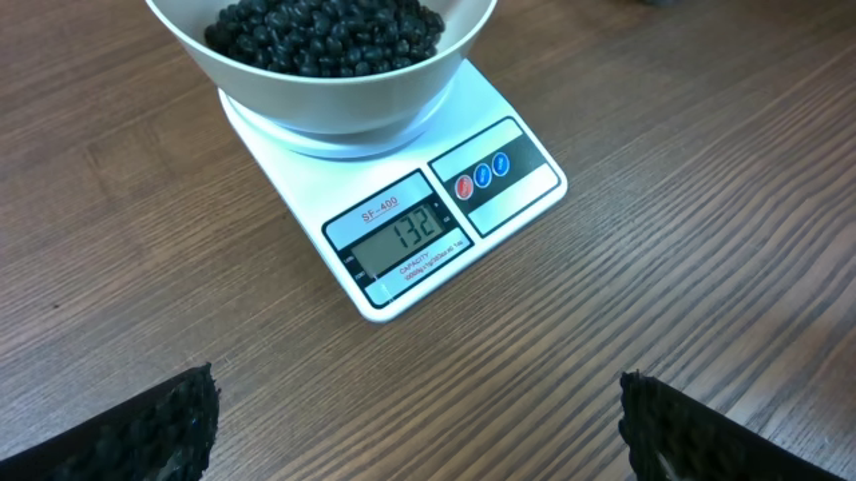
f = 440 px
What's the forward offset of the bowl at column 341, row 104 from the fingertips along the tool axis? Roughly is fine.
Roughly 0.12 m ahead of the tips.
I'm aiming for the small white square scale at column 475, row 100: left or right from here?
Right, that's it.
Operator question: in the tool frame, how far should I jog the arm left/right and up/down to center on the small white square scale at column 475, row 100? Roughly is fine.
It's 0.03 m right and 0.03 m up in the gripper's frame.
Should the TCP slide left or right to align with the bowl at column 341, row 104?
That's left.
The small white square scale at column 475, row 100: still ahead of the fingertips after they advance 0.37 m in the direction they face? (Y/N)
N
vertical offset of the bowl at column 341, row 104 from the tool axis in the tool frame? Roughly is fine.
The up/down offset of the bowl at column 341, row 104 from the tool axis, in the end effector's frame, is 0.04 m up.
